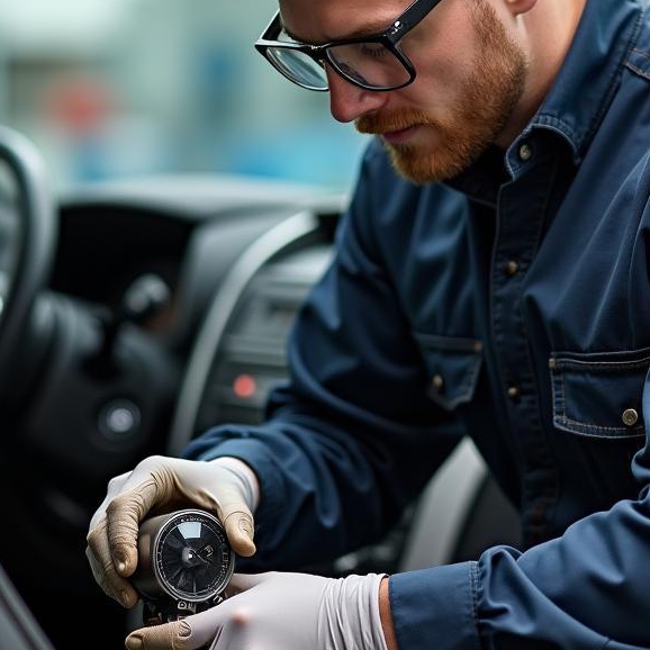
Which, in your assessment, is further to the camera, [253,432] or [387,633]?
[253,432]

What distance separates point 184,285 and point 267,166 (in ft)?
31.9

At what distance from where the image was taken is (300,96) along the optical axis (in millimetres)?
12196

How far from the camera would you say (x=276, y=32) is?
1477 millimetres

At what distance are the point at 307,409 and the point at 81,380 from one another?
26.3 inches

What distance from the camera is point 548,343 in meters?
1.43

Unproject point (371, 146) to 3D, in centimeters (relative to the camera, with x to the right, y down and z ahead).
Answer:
(5, -21, 172)

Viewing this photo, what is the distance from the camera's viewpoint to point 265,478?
1.56 meters

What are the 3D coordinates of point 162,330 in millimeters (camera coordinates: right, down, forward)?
(-271, 8, 2475)

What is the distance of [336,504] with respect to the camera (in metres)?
1.64

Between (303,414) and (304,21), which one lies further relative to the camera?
(303,414)

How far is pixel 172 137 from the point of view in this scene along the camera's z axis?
13.5 meters

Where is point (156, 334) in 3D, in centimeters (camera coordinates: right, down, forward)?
(-28, 2, 247)

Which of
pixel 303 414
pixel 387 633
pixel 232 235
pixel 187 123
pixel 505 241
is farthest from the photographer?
pixel 187 123

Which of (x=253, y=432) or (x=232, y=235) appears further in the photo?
(x=232, y=235)

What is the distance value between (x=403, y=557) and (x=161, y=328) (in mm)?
679

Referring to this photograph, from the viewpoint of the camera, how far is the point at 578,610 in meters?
1.15

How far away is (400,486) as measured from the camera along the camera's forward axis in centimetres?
175

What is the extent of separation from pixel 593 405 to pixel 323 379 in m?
0.43

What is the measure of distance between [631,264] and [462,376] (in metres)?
0.31

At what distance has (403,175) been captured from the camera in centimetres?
148

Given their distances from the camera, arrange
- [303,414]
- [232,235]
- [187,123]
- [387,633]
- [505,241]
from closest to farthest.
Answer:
[387,633] → [505,241] → [303,414] → [232,235] → [187,123]

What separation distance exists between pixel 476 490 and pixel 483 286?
0.49m
